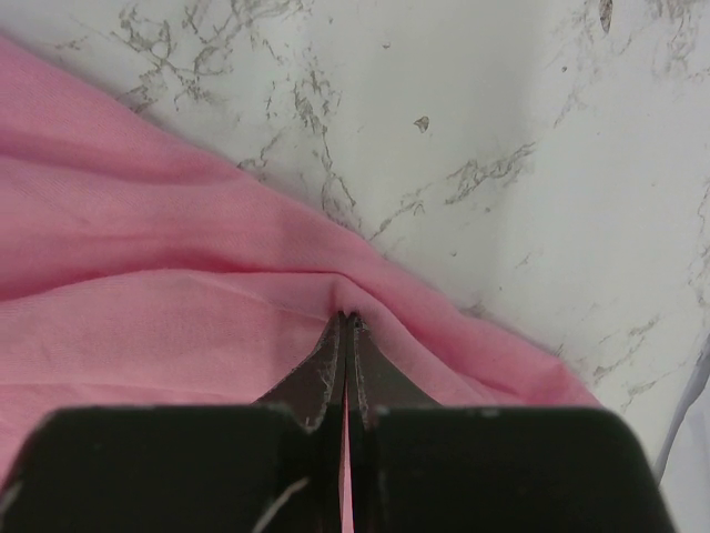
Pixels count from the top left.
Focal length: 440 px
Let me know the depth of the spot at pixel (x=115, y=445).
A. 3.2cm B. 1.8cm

A

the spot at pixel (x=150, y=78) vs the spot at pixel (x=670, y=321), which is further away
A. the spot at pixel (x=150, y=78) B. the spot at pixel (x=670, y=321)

B

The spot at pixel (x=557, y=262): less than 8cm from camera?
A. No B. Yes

A

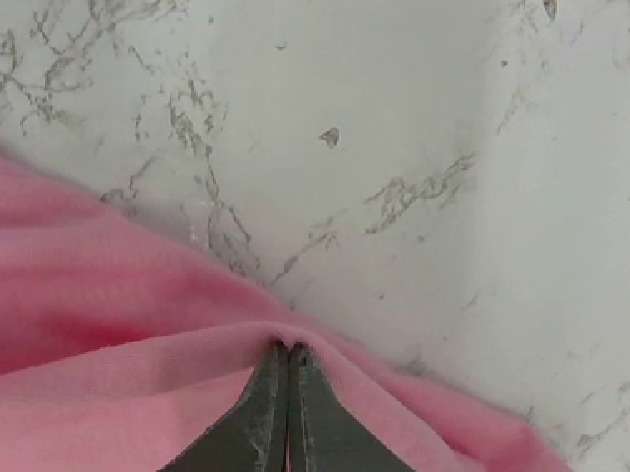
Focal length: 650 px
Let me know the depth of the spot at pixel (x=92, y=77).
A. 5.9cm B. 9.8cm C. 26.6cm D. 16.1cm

D

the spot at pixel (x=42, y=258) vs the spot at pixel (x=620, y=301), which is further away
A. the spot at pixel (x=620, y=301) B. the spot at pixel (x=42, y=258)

A

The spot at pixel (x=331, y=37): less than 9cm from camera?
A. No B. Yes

A

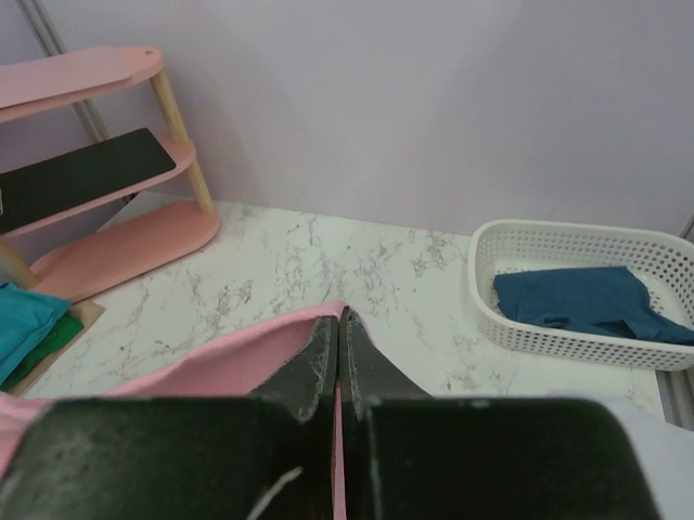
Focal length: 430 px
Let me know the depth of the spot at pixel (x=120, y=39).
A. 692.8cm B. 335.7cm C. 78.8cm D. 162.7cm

C

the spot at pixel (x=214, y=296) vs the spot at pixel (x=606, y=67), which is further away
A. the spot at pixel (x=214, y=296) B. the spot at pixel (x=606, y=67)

A

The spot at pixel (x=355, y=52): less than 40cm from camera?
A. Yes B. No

B

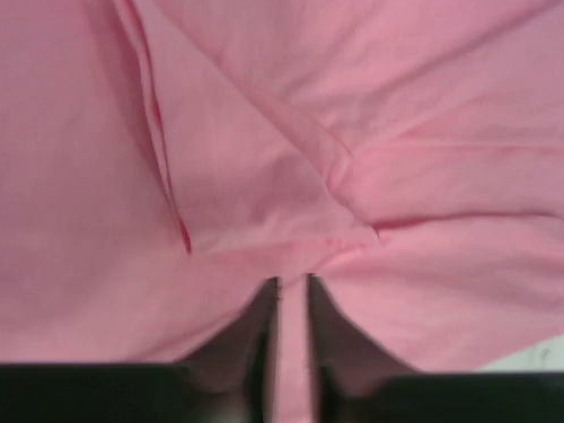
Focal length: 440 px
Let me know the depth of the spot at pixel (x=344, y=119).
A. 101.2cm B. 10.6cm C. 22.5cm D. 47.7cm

C

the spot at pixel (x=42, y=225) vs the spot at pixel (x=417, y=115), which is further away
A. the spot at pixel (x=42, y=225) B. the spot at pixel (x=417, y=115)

B

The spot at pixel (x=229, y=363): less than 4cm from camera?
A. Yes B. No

B

